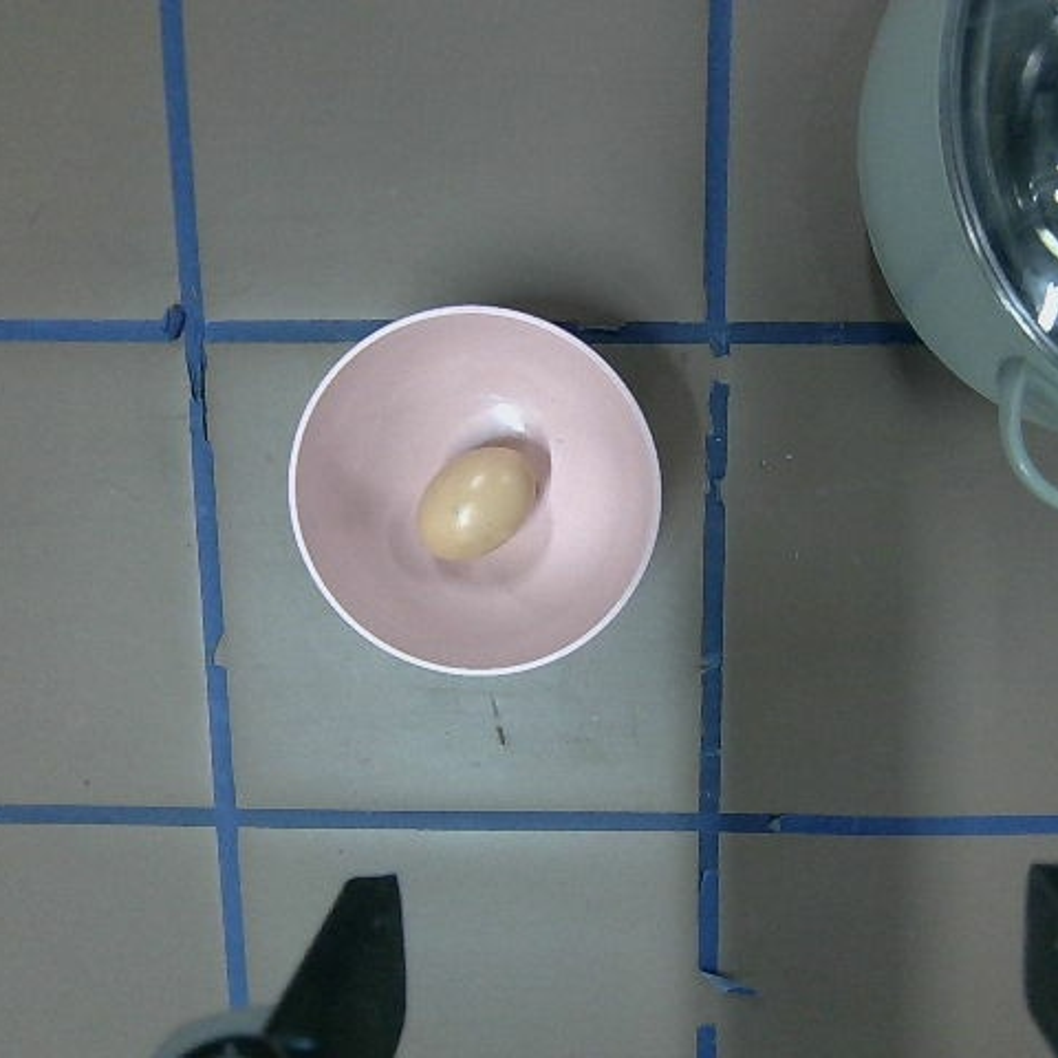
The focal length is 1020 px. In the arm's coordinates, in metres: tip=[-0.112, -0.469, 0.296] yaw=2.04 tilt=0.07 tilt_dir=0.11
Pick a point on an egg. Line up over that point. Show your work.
Egg: pixel (481, 494)
Spot straight below the gripper: (671, 546)
Gap right in the picture ≈ -0.079 m
Gap up in the picture ≈ 0.029 m
Picture right, in the arm's axes = (cos(yaw), sin(yaw)) = (cos(2.04), sin(2.04)) = (-0.452, 0.892)
Picture up, in the arm's axes = (-sin(yaw), cos(yaw)) = (-0.892, -0.452)
Move = gap right * picture right + gap up * picture up = -0.079 * (-0.452, 0.892) + 0.029 * (-0.892, -0.452) = (0.010, -0.084) m
Goal = tip + move = (-0.112, -0.469) + (0.010, -0.084) = (-0.102, -0.553) m
Length of the move = sqrt(0.010^2 + (-0.084)^2) = 0.085 m
Lined up to begin with (within 0.02 m)? 0.085 >= 0.02, so no
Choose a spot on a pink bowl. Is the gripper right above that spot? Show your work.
Pink bowl: pixel (441, 384)
Spot straight below the gripper: (671, 546)
Gap right in the picture ≈ -0.096 m
Gap up in the picture ≈ 0.073 m
Picture right, in the arm's axes = (cos(yaw), sin(yaw)) = (cos(2.04), sin(2.04)) = (-0.452, 0.892)
Picture up, in the arm's axes = (-sin(yaw), cos(yaw)) = (-0.892, -0.452)
Move = gap right * picture right + gap up * picture up = -0.096 * (-0.452, 0.892) + 0.073 * (-0.892, -0.452) = (-0.022, -0.119) m
Goal = tip + move = (-0.112, -0.469) + (-0.022, -0.119) = (-0.134, -0.588) m
Length of the move = sqrt((-0.022)^2 + (-0.119)^2) = 0.121 m
Lined up (within 0.02 m)? 0.121 >= 0.02, so no
